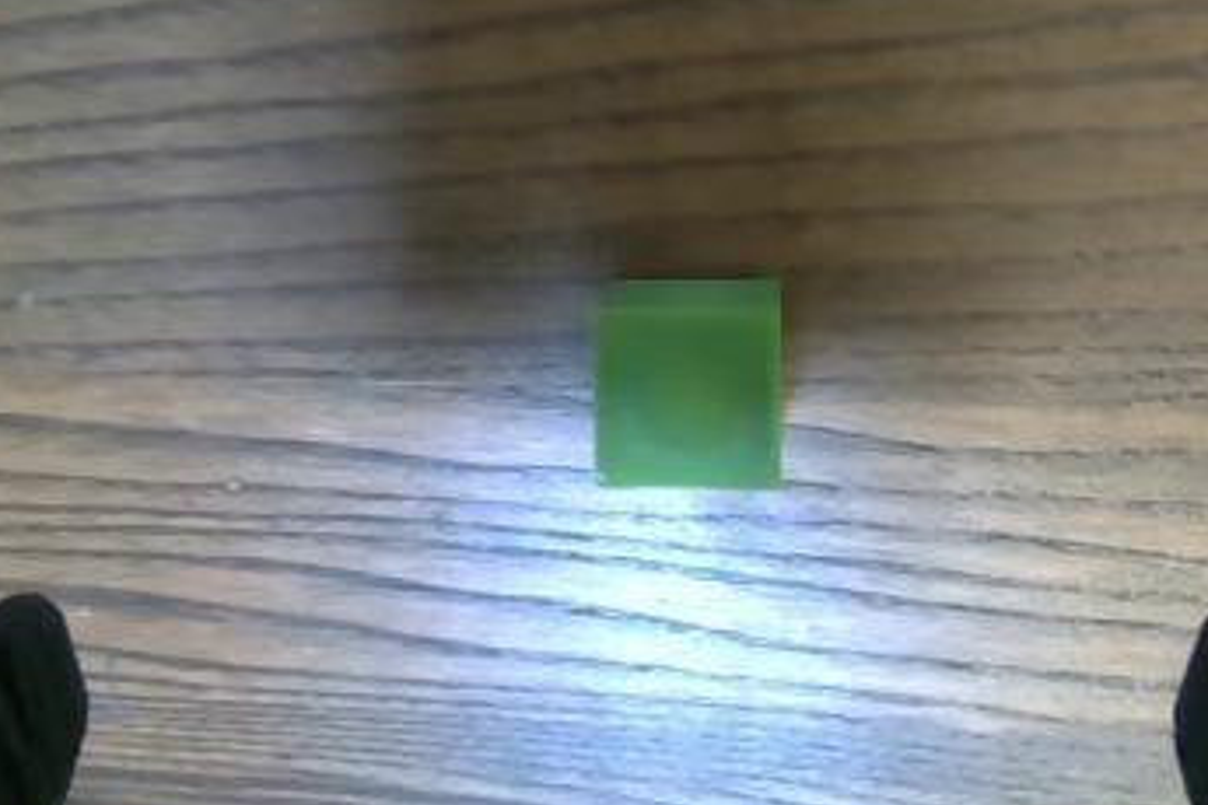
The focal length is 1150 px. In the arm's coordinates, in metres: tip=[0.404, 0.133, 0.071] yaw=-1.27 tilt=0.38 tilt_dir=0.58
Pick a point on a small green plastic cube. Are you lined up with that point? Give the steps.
Small green plastic cube: at (688, 383)
Going straight down, the gripper lands at: (676, 480)
Offset right in the picture ~ 0.001 m
Offset up in the picture ~ 0.014 m
Picture right, in the arm's axes = (cos(yaw), sin(yaw)) = (cos(-1.27), sin(-1.27)) = (0.296, -0.955)
Picture up, in the arm's axes = (-sin(yaw), cos(yaw)) = (0.955, 0.296)
Move = offset right * picture right + offset up * picture up = 0.001 * (0.296, -0.955) + 0.014 * (0.955, 0.296) = (0.014, 0.003) m
Target = tip + move = (0.404, 0.133) + (0.014, 0.003) = (0.418, 0.136) m
Distance to move = sqrt(0.014**2 + 0.003**2) = 0.014 m
Lined up (within 0.02 m)? 0.014 < 0.02, so yes
